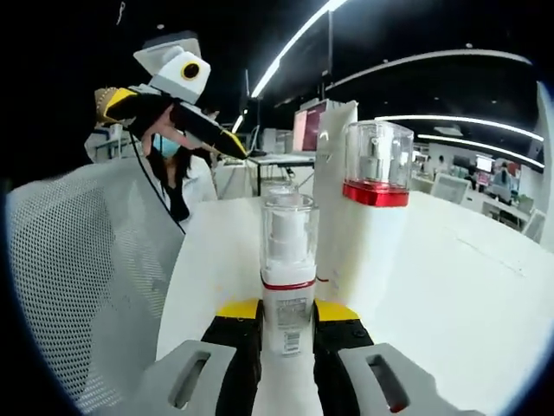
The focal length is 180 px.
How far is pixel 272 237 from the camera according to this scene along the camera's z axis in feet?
0.286

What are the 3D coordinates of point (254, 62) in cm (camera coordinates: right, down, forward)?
(-64.2, -285.6, 247.3)

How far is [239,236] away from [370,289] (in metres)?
0.264

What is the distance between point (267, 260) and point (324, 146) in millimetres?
107

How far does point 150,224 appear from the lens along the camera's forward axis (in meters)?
0.231

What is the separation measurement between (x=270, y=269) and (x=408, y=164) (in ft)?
0.314

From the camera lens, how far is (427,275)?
0.204 m

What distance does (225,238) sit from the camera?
1.033 feet

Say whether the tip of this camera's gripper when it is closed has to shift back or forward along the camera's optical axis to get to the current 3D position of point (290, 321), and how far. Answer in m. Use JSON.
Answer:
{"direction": "back", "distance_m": 0.036}

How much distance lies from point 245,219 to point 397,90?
4538mm

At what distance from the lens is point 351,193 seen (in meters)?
0.102

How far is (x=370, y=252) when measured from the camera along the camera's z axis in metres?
0.099

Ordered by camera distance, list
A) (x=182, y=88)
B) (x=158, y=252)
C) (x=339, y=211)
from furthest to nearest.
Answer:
1. (x=158, y=252)
2. (x=182, y=88)
3. (x=339, y=211)

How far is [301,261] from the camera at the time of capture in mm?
89

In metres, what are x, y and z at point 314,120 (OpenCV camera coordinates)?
(0.111, -0.407, 0.695)

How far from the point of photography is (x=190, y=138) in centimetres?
20.7

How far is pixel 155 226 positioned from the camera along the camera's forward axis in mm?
243

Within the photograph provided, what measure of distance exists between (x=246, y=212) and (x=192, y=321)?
33.8cm

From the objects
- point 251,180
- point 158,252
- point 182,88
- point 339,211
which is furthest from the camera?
point 251,180

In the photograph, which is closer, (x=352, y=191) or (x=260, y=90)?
(x=352, y=191)

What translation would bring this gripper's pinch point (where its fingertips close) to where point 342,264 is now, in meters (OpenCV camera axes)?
(0.024, -0.023, -0.013)

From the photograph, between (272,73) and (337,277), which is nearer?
(337,277)

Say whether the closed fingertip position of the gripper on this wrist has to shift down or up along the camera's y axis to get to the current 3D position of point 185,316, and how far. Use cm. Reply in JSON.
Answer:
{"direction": "down", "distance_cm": 4.6}

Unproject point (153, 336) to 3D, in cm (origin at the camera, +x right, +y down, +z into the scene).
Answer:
(-13.4, 12.0, 11.4)

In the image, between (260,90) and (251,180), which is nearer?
(251,180)

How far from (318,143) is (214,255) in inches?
8.46

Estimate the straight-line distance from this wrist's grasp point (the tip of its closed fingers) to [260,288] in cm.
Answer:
8.8
